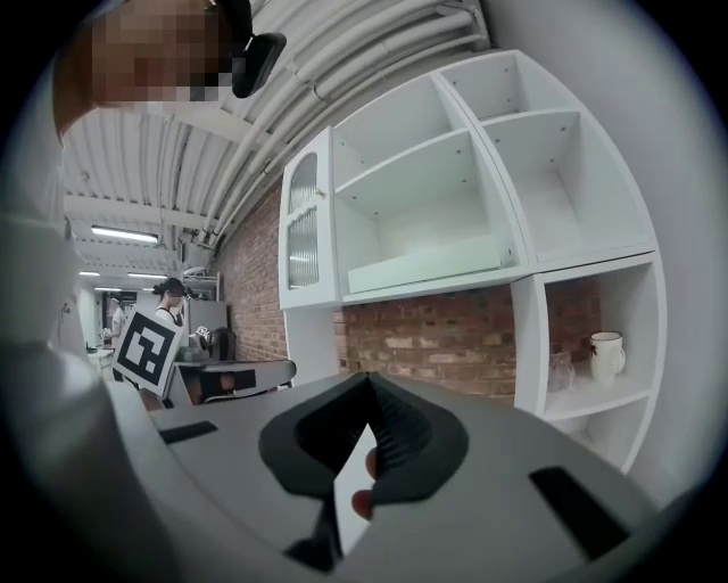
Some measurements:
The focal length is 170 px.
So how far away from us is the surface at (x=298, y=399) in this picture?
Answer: 7.1 cm
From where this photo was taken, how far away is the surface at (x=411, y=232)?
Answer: 59.0 cm
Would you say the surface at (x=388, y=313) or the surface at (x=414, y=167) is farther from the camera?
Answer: the surface at (x=388, y=313)
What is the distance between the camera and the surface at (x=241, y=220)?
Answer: 200.6 cm
